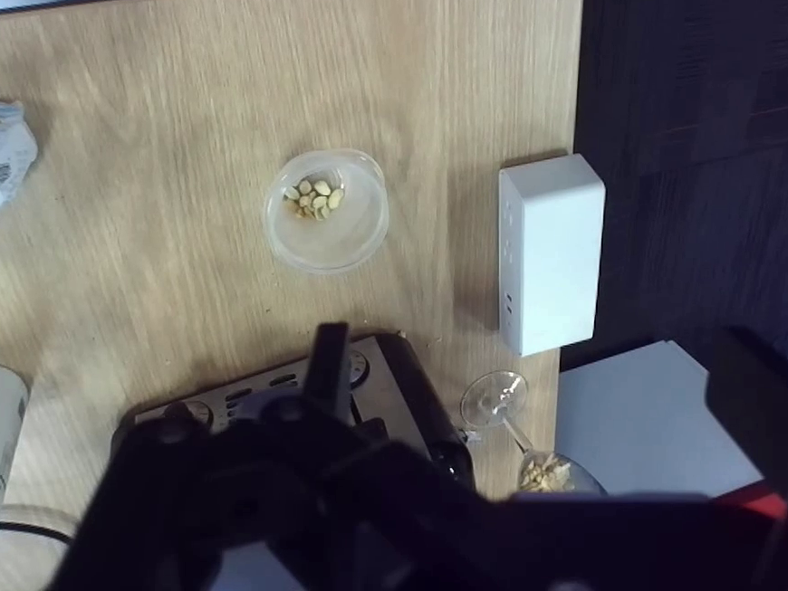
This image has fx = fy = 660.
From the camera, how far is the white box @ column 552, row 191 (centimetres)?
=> 56.6 centimetres
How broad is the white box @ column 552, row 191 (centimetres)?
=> 9.1 centimetres
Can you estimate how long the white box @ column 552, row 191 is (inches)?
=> 7.2 inches
